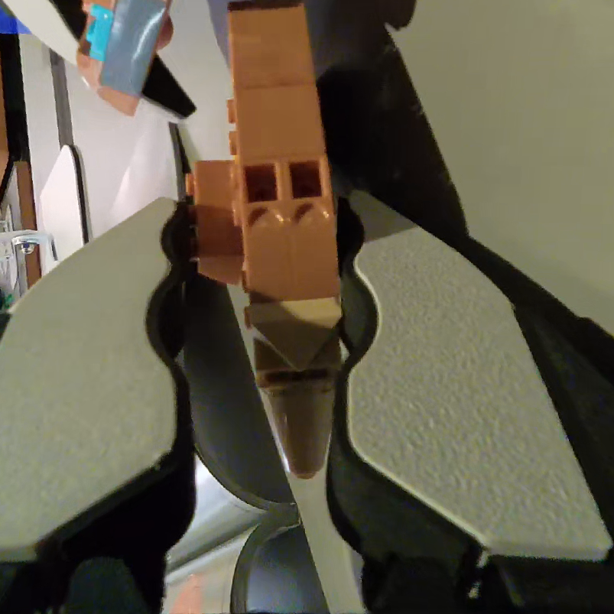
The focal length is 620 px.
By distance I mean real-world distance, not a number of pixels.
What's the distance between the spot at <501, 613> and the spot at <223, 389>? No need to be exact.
Measured in 3D, the distance from the spot at <501, 613> to the spot at <223, 389> is 16cm.
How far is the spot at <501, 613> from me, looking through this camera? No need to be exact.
The image puts the spot at <501, 613> at a depth of 7cm.
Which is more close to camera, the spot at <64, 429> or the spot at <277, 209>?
Checking the spot at <64, 429> against the spot at <277, 209>, the one with less depth is the spot at <64, 429>.
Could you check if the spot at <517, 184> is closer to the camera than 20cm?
yes
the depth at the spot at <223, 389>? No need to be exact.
The camera is separated from the spot at <223, 389> by 22cm.
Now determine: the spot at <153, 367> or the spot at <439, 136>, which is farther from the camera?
Of the spot at <153, 367> and the spot at <439, 136>, the one with the larger depth is the spot at <439, 136>.
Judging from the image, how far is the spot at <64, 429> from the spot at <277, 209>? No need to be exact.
As the crow flies, the spot at <64, 429> to the spot at <277, 209> is 5cm.
